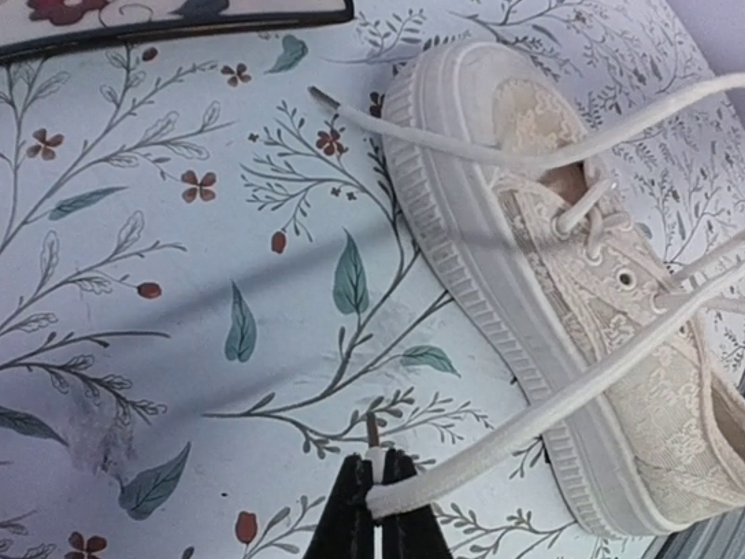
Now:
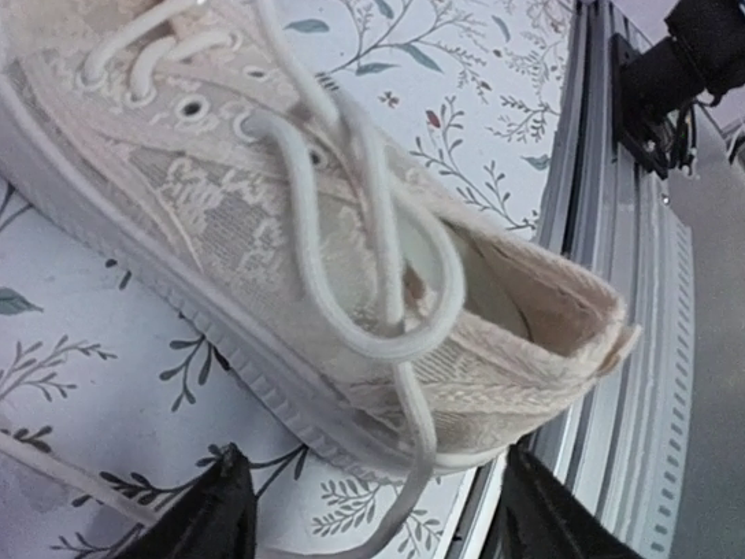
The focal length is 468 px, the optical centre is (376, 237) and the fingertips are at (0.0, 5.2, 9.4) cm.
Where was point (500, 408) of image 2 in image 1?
[716, 498]
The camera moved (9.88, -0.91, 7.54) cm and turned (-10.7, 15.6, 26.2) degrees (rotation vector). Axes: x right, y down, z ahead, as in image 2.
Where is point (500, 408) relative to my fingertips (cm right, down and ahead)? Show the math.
In image 1: (716, 498)
Lens distortion: too large to triangulate
Depth ≈ 9.8 cm
Right of the camera ≈ 2.8 cm
Down from the camera ≈ 3.9 cm
From the fingertips = (right, down, depth) − fingertips = (2.8, 3.9, 9.8) − (0.0, 5.2, 9.4) = (2.8, -1.3, 0.4) cm
Is that point where the fingertips would close? maybe
